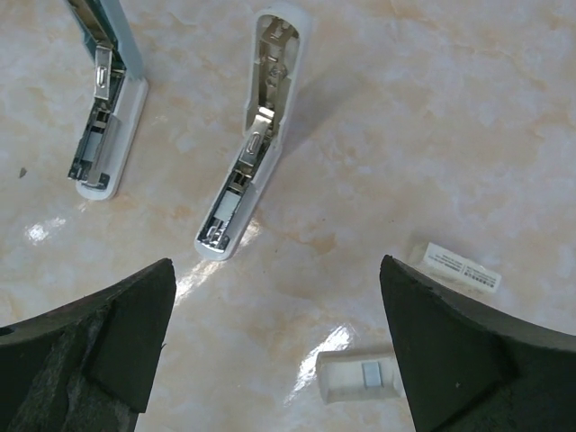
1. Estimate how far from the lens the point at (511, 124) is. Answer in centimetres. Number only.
28.1
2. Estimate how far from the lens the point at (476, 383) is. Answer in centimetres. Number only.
7.7
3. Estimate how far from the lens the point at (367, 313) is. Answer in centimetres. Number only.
26.5
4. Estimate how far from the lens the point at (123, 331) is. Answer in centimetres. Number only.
9.9
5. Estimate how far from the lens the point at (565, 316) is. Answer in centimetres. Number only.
26.5
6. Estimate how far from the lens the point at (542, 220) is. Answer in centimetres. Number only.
27.2
